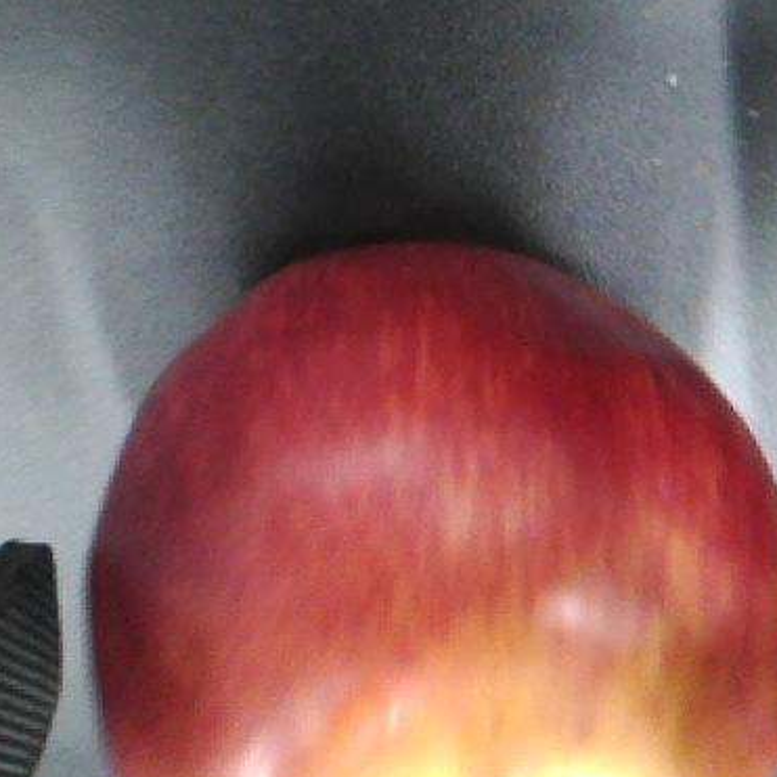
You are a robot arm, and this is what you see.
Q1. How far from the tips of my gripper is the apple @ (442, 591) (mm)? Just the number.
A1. 31

